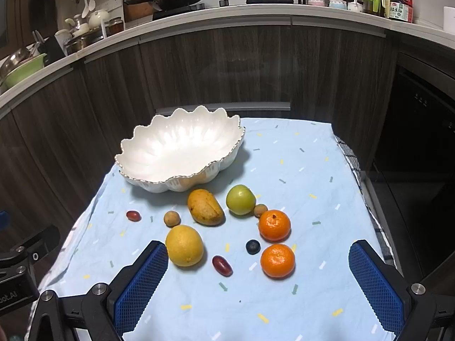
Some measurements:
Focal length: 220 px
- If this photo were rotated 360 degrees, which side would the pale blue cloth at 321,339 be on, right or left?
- right
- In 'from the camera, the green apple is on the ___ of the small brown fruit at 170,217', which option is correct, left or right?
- right
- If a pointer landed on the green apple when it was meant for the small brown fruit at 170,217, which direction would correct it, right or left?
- left
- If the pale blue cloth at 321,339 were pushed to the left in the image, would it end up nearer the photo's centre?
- yes
